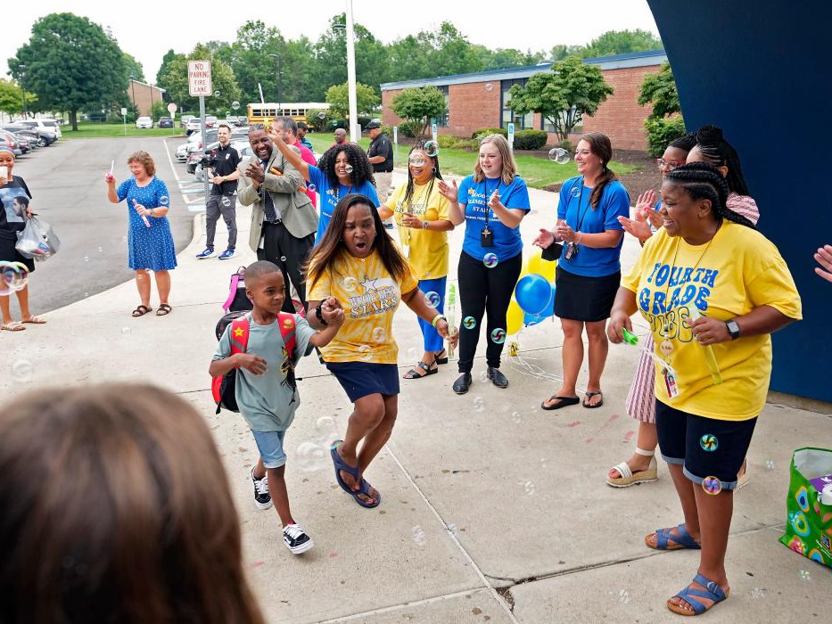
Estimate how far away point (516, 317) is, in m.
6.93
